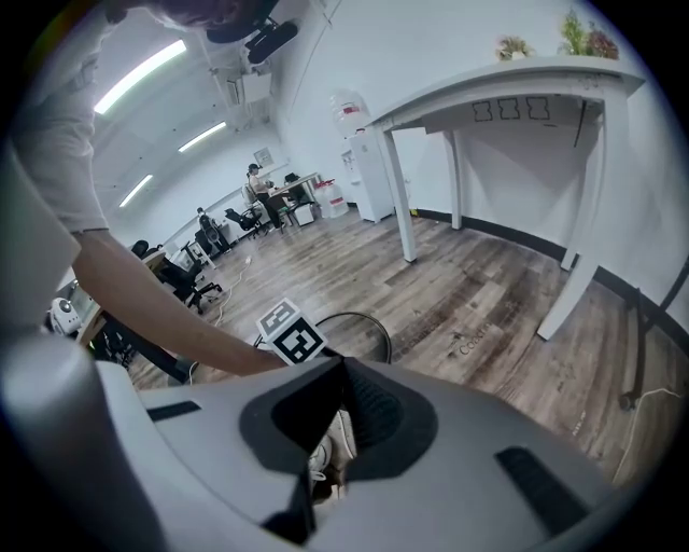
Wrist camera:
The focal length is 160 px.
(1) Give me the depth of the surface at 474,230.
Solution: 0.956 meters
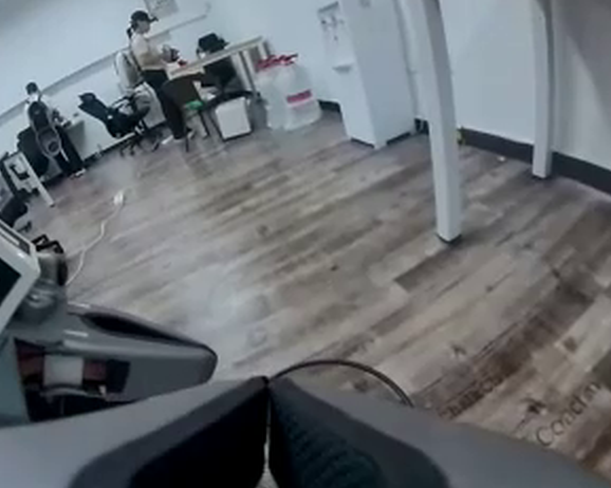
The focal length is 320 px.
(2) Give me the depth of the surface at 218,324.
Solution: 0.913 meters
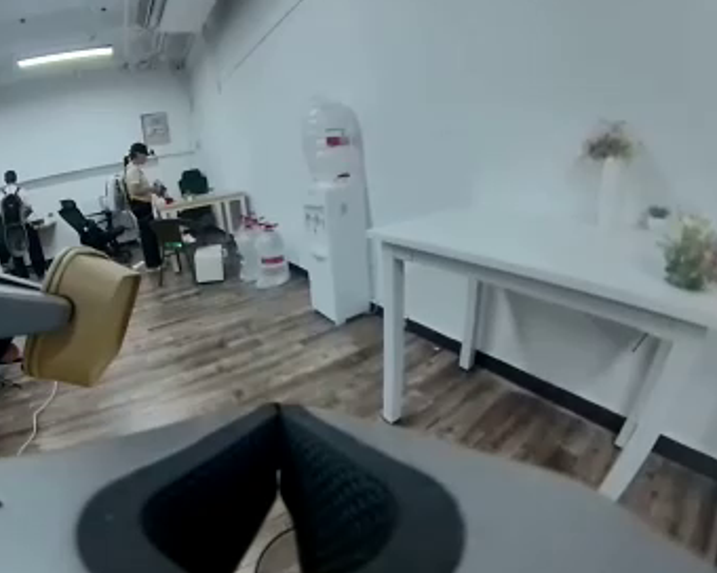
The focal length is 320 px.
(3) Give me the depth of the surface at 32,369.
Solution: 0.156 meters
